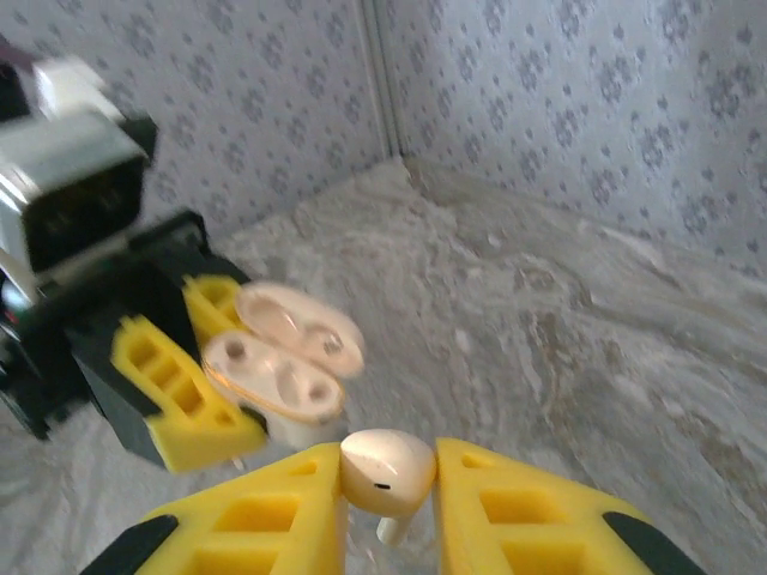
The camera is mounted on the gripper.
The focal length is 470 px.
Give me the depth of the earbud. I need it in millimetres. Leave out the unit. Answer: 82
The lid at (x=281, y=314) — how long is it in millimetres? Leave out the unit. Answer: 52
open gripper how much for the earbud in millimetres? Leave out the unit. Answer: 16
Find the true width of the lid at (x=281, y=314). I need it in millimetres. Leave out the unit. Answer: 21
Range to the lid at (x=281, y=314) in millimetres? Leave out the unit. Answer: 168
